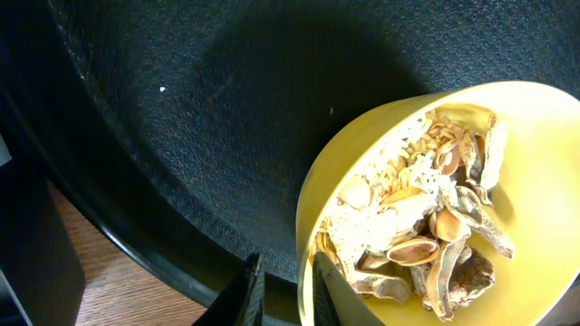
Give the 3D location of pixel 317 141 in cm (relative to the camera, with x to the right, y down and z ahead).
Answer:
(1.2, -1.0, 12.9)

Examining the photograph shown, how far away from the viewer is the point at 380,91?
0.128m

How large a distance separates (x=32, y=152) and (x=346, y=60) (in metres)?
0.114

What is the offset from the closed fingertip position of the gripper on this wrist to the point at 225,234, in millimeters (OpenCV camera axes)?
(-29, -1, 38)

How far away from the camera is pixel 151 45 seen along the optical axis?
0.103 m

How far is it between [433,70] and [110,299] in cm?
17.8

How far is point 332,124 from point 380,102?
24mm

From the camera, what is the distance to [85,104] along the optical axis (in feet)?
0.331

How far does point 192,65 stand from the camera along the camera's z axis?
0.108m

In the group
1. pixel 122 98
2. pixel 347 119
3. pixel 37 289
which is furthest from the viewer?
pixel 347 119

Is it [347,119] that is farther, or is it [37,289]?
[347,119]

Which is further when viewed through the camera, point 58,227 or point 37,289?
point 58,227

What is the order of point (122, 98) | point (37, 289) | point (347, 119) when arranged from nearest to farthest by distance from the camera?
point (37, 289), point (122, 98), point (347, 119)

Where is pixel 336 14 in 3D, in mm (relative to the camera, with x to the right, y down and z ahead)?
(18, -58, 113)

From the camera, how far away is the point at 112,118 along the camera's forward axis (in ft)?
0.349

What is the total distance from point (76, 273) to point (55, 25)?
3.58 inches

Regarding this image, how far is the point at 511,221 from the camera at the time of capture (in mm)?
125

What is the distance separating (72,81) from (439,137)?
0.135m

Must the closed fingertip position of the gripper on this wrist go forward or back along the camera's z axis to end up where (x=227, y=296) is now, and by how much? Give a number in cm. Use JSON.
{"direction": "back", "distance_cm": 2.9}

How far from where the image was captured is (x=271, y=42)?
11.1cm

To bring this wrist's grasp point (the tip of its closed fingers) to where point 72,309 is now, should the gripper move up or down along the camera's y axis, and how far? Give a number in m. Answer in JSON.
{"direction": "down", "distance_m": 0.019}

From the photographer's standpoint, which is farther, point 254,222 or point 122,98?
point 254,222

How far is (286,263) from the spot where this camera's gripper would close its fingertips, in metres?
0.054

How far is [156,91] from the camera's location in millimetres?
108

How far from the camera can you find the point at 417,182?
0.116 m

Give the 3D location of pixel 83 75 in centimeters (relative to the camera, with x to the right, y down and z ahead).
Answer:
(-7.1, -3.0, 10.0)

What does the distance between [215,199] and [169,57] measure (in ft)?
0.193
